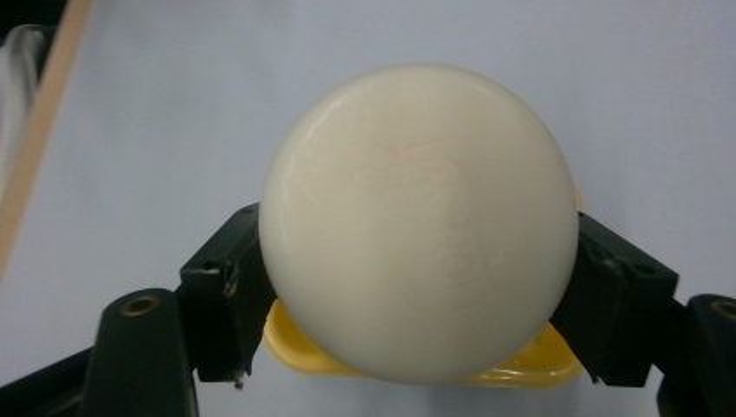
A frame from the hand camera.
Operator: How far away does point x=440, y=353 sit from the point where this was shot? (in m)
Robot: Depth: 0.062 m.
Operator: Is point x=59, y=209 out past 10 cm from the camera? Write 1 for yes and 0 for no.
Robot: 1
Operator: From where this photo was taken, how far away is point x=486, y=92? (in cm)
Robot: 6.3 cm, roughly.
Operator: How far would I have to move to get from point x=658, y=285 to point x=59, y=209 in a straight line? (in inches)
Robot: About 9.6 in apart.
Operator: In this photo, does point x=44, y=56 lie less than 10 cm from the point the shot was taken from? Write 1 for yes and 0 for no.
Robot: 0
